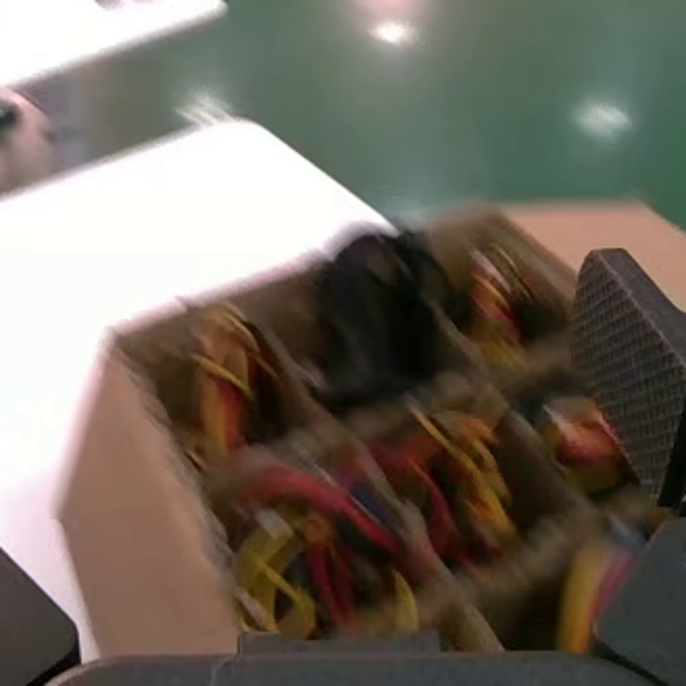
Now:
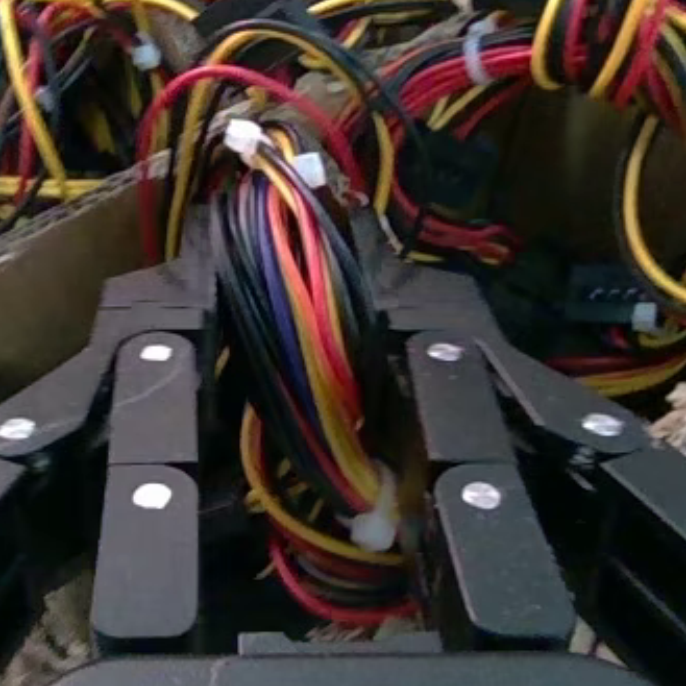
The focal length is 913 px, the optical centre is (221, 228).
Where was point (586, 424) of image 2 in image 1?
on the gripper
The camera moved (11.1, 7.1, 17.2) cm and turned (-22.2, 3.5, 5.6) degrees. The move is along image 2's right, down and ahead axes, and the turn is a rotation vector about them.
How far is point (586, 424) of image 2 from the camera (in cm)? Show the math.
In image 1: it moves with the camera, so can't triangulate
Depth by eye ≈ 9.7 cm
